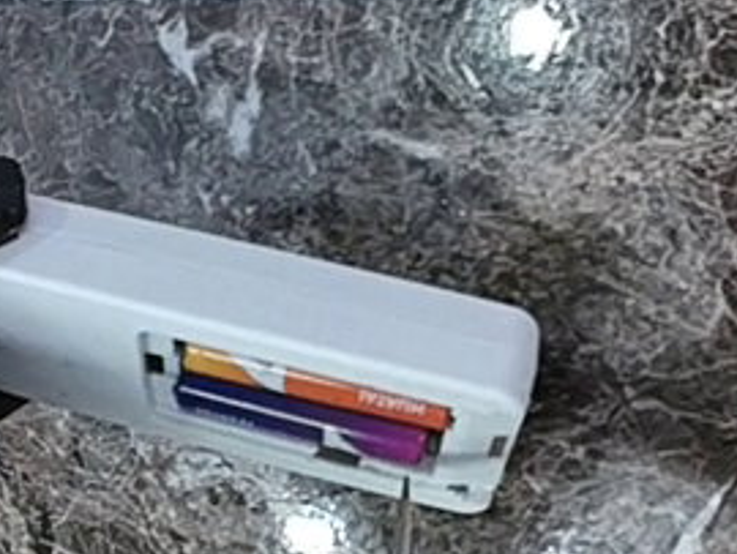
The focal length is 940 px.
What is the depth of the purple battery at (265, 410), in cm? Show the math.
Actual size ≈ 4.3 cm
Edges: (175, 388), (427, 450)
Size in the image = √((427 - 175)² + (450 - 388)²) = 260 px
Distance = focal length × actual size / size in the image = 940 × 4.3 / 260 = 15.5 cm
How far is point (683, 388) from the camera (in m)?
0.15
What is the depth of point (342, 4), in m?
0.18
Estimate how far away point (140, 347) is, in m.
0.15
